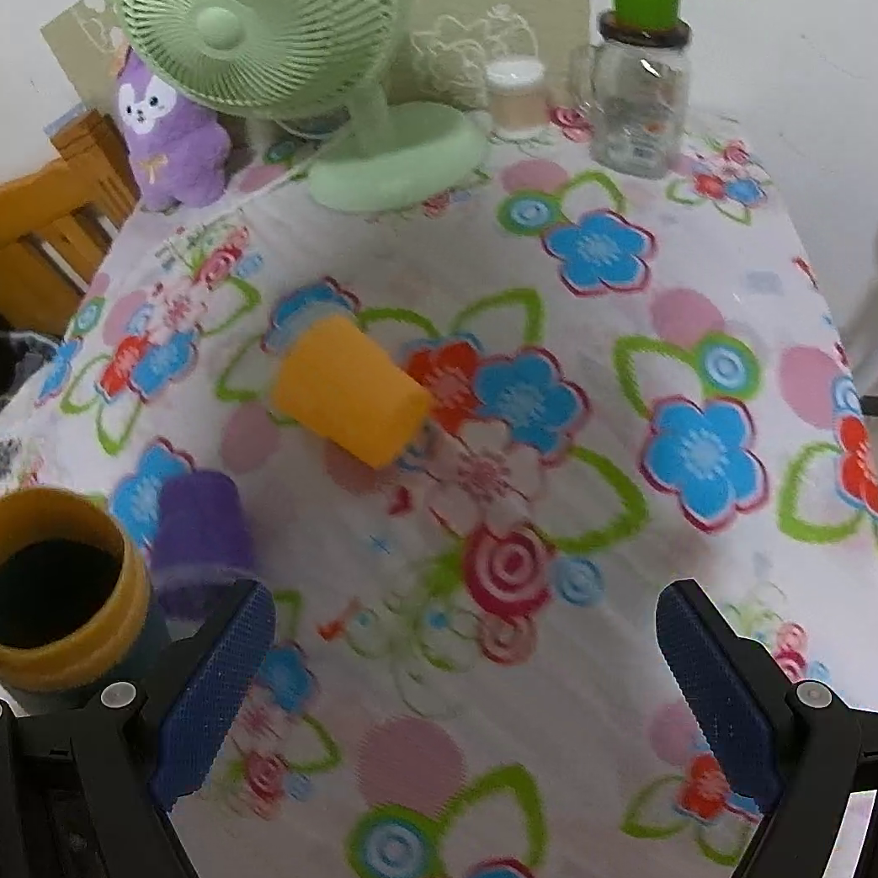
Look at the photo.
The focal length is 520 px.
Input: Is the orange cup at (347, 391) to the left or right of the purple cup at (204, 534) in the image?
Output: right
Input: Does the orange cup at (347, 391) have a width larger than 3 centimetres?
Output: yes
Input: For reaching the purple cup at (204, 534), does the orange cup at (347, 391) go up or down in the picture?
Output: down
